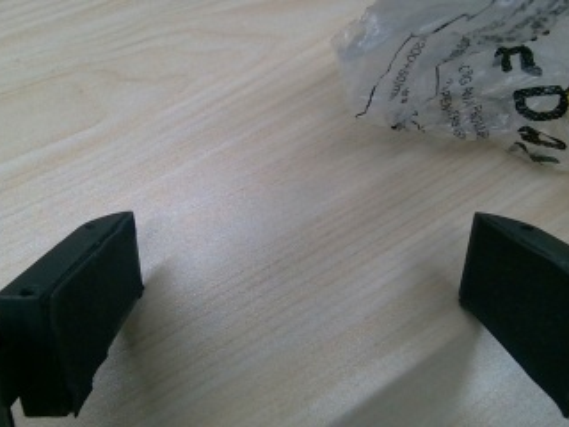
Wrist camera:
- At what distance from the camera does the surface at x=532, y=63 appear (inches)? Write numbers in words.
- four inches
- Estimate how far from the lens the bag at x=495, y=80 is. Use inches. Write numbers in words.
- four inches
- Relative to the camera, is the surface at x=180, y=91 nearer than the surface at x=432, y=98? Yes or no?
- no
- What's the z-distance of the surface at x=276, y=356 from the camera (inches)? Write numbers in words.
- four inches
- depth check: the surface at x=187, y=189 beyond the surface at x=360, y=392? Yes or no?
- yes
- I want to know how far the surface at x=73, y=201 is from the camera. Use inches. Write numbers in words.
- four inches
